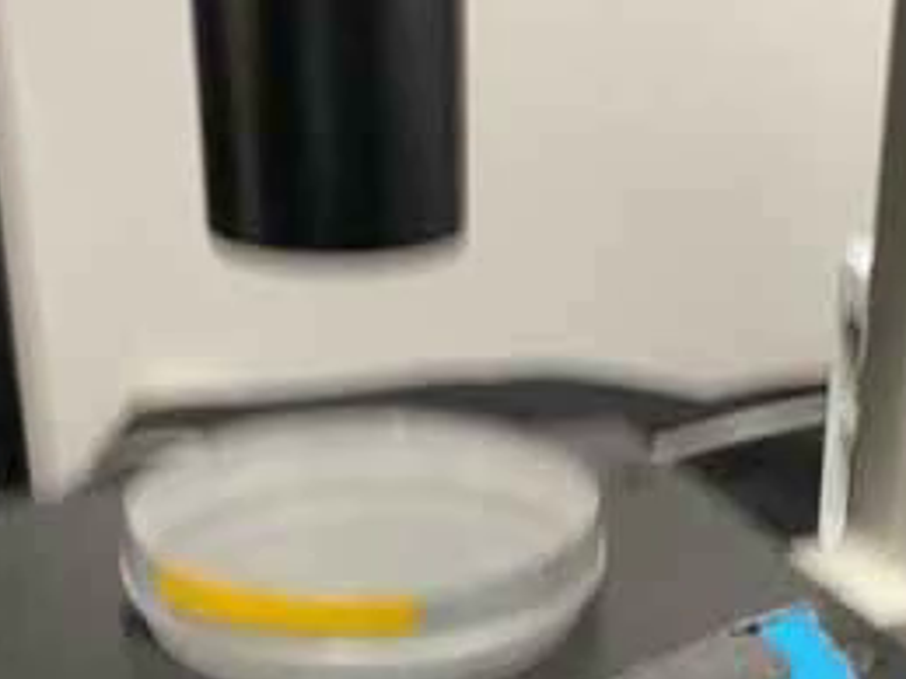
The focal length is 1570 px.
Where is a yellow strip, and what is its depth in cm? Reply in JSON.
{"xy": [190, 593], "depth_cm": 27.5}
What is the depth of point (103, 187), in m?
0.961
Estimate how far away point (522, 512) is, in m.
0.290
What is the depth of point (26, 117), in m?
0.933
